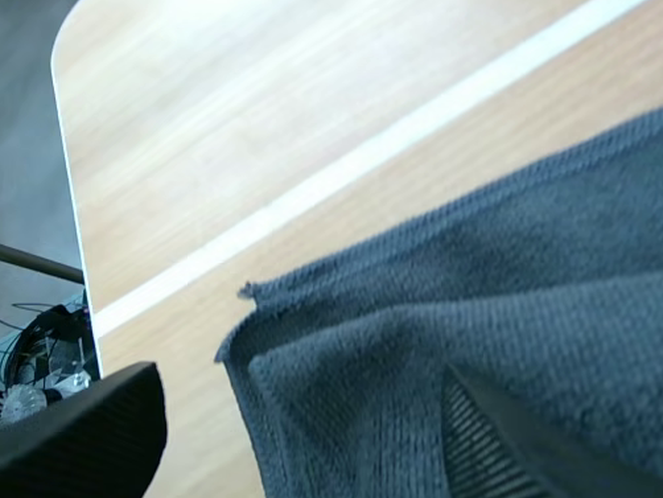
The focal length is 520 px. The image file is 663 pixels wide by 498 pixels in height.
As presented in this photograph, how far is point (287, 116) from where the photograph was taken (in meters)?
0.22

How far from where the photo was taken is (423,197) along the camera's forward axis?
0.587ft

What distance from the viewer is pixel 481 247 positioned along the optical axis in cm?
16.2

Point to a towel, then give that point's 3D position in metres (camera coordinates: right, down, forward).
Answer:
(568, 308), at (0.062, 0.015, 0.130)

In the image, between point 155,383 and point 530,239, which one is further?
point 530,239

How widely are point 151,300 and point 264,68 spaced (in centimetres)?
11.3

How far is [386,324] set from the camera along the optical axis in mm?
148

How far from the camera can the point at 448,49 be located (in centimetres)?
19.2

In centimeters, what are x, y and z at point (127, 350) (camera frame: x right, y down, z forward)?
(-8.4, 4.2, 21.6)

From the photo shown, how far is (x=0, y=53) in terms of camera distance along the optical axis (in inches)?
69.46

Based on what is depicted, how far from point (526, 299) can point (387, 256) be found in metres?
0.05

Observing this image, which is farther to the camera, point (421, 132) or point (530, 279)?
point (421, 132)

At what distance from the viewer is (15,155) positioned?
1542mm

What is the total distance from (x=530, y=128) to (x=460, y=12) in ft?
0.20

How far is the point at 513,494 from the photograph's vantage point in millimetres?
80

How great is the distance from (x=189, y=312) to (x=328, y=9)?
0.14m

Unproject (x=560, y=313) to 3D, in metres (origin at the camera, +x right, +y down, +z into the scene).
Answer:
(0.060, 0.017, 0.131)

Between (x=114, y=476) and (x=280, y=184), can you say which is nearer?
(x=114, y=476)
